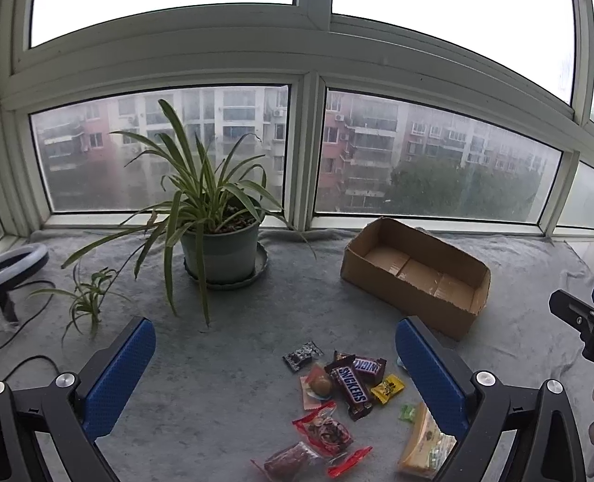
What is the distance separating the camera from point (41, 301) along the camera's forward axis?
0.354 m

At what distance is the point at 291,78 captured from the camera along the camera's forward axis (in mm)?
444

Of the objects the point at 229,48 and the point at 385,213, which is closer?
the point at 229,48

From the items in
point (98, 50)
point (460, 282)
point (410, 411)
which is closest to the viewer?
point (410, 411)

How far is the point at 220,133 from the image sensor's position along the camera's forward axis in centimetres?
52.3

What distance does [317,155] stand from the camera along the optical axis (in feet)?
1.746

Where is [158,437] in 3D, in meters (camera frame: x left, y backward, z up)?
(0.152, -0.240, -0.225)

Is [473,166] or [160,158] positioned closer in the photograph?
[160,158]

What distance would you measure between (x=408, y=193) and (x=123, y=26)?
0.698 m

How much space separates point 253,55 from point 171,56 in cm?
13.9

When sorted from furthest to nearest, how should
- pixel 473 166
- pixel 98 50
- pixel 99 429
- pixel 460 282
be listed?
pixel 473 166
pixel 460 282
pixel 98 50
pixel 99 429

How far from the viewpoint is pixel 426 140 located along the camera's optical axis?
573 mm

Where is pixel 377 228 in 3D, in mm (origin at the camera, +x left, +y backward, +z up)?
(-169, -586, 25)

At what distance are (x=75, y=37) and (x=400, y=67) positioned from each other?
610 millimetres

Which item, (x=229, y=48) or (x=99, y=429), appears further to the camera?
(x=229, y=48)

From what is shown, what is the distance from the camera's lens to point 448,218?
697mm

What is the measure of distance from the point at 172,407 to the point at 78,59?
1.936ft

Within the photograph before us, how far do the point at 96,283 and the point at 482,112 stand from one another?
2.875 feet

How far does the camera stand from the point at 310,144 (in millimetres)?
499

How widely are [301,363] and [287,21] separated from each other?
0.520m

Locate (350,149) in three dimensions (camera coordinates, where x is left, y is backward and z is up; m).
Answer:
(-0.114, -0.573, 0.191)

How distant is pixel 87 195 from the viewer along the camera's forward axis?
55.5cm

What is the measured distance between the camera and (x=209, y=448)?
24.3cm
